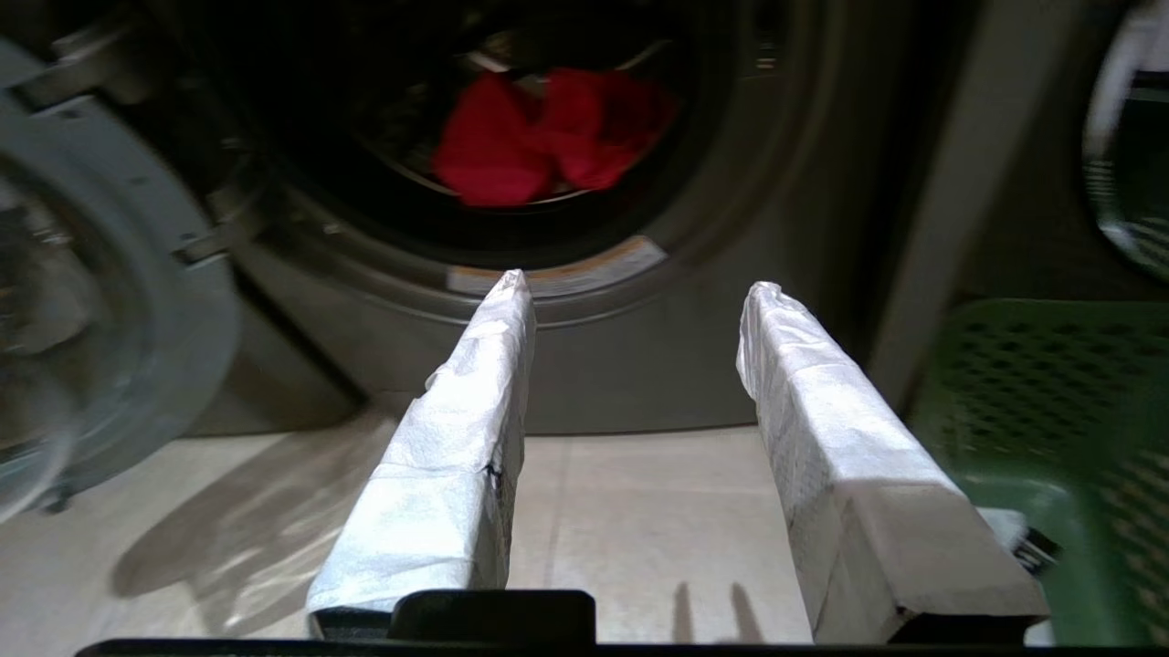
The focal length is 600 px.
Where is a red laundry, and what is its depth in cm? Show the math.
Position in the image: (547, 138)
Endpoints: (548, 72), (554, 187)
Span in the image = √((554 − 548)² + (187 − 72)²) = 115 px
Real span ≈ 11.7 cm
Depth = focal length × real span / span in the image = 600 × 11.7 / 115 = 61.0 cm
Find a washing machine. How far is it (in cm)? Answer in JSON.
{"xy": [638, 374], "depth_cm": 73.8}
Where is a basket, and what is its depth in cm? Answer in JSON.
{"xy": [1050, 391], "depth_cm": 64.5}
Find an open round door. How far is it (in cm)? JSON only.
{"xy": [82, 320], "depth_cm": 50.2}
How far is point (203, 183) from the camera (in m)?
0.530
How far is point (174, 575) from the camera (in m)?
0.906
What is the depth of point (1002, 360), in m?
0.622
